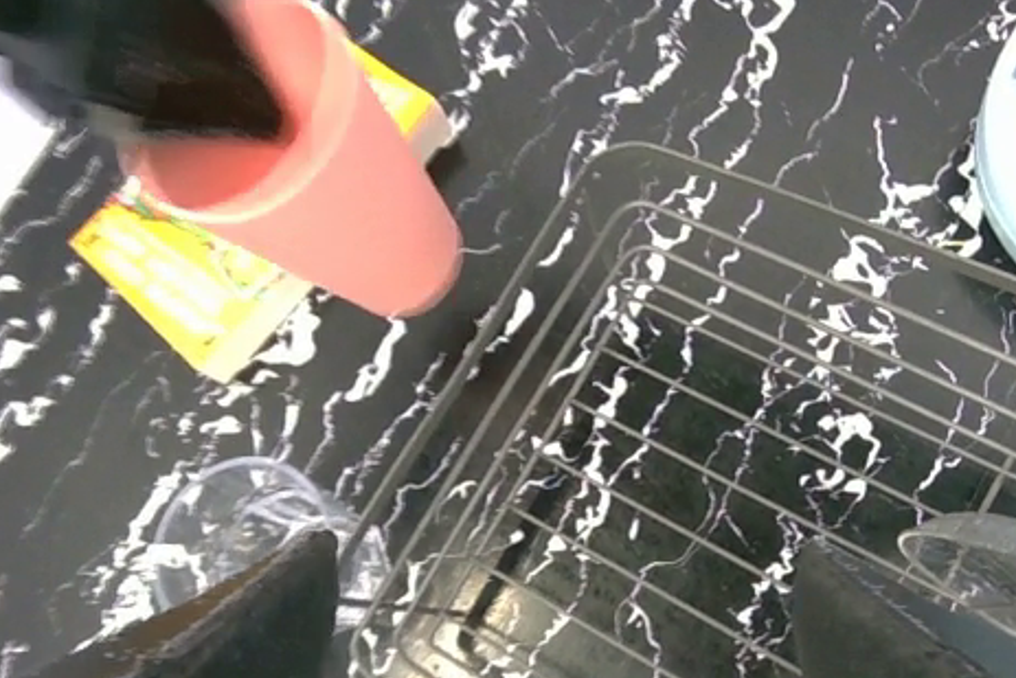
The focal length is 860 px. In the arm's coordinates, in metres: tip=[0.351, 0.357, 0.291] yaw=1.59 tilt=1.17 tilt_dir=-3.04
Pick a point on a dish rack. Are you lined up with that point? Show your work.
Dish rack: pixel (749, 374)
Where the gripper would land if lowered vertically: (676, 653)
Offset right in the image ~ 0.043 m
Offset up in the image ~ 0.136 m
Image right, in the arm's axes = (cos(yaw), sin(yaw)) = (cos(1.59), sin(1.59)) = (-0.019, 1.000)
Image up, in the arm's axes = (-sin(yaw), cos(yaw)) = (-1.000, -0.019)
Move = offset right * image right + offset up * image up = 0.043 * (-0.019, 1.000) + 0.136 * (-1.000, -0.019) = (-0.137, 0.040) m
New position = tip + move = (0.351, 0.357) + (-0.137, 0.040) = (0.214, 0.397) m
Length of the move = sqrt((-0.137)**2 + 0.040**2) = 0.143 m
Lined up (within 0.02 m)? 0.143 >= 0.02, so no
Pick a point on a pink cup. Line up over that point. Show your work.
Pink cup: pixel (334, 202)
Where the gripper would land if lowered vertically: (676, 653)
Offset right in the image ~ -0.101 m
Offset up in the image ~ 0.148 m
Image right, in the arm's axes = (cos(yaw), sin(yaw)) = (cos(1.59), sin(1.59)) = (-0.019, 1.000)
Image up, in the arm's axes = (-sin(yaw), cos(yaw)) = (-1.000, -0.019)
Move = offset right * image right + offset up * image up = -0.101 * (-0.019, 1.000) + 0.148 * (-1.000, -0.019) = (-0.146, -0.104) m
New position = tip + move = (0.351, 0.357) + (-0.146, -0.104) = (0.205, 0.253) m
Length of the move = sqrt((-0.146)**2 + (-0.104)**2) = 0.179 m
Already lined up (within 0.02 m)? 0.179 >= 0.02, so no
